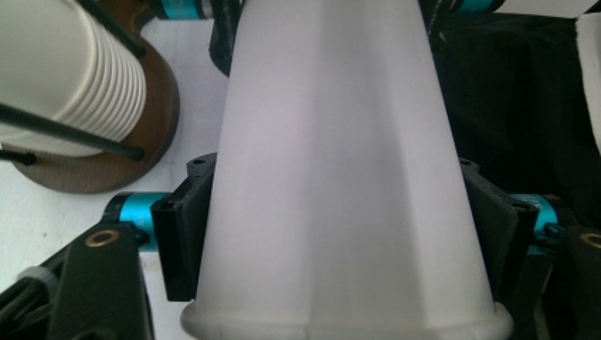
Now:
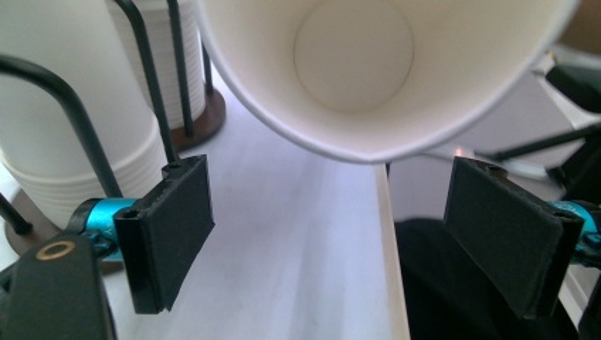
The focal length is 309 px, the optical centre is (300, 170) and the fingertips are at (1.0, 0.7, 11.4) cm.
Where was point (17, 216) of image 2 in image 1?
[15, 154]
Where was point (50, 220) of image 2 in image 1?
[45, 149]
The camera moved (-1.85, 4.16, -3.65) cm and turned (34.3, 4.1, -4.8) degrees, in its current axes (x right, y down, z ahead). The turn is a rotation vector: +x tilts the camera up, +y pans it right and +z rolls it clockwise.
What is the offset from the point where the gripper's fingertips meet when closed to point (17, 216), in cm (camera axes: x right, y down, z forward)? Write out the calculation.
Same point in image 1: (15, 154)
Lens distortion: small
Without the rotation = (15, 154) rotated by (-34.3, -4.1, 4.8) degrees = (-82, 331)
Shift in y = 331 - 216 = 115 px
Pixels from centre = 331 - 170 = 161 px
Depth = (focal length * move down - pixels from centre * move ahead) / shift = (309 * 4.16 - 161 * (-3.65)) / 115 = (1285.44 - (-587.65)) / 115 = 1873.09 / 115 = 16.3 cm
Right of the camera: about -15.1 cm
Down from the camera: about 2.4 cm
Offset = (right, down, depth) - fingertips = (-15.1, 2.4, 16.3) - (1.0, 0.7, 11.4) = (-16.1, 1.7, 4.9) cm
Between the fingers? no
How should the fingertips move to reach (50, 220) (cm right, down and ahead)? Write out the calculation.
Same point in image 1: (45, 149)
Lens distortion: small
Without the rotation = (45, 149) rotated by (-34.3, -4.1, 4.8) degrees = (-39, 328)
Shift in y = 328 - 220 = 108 px
Pixels from centre = 328 - 170 = 158 px
Depth = (focal length * move down - pixels from centre * move ahead) / shift = (309 * 4.16 - 158 * (-3.65)) / 108 = (1285.44 - (-576.7)) / 108 = 1862.14 / 108 = 17.2 cm
Right of the camera: about -14.1 cm
Down from the camera: about 2.8 cm
Offset = (right, down, depth) - fingertips = (-14.1, 2.8, 17.2) - (1.0, 0.7, 11.4) = (-15.1, 2.1, 5.8) cm
Between the fingers? no
